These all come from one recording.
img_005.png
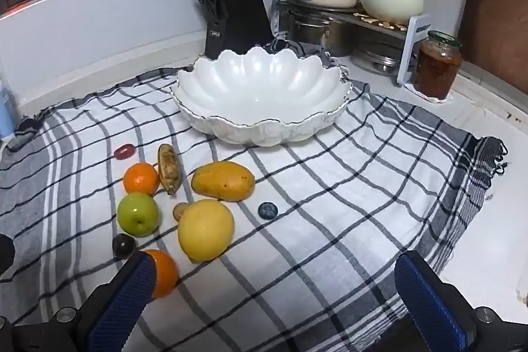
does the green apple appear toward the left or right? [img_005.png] Left.
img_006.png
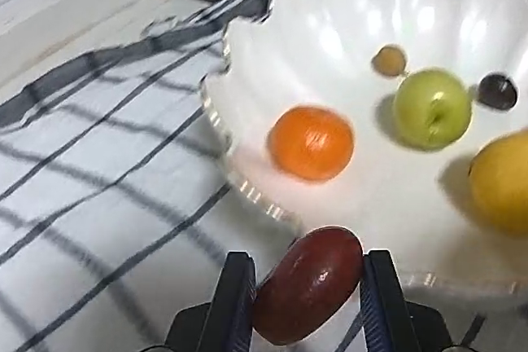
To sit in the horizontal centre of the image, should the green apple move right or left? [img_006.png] Left.
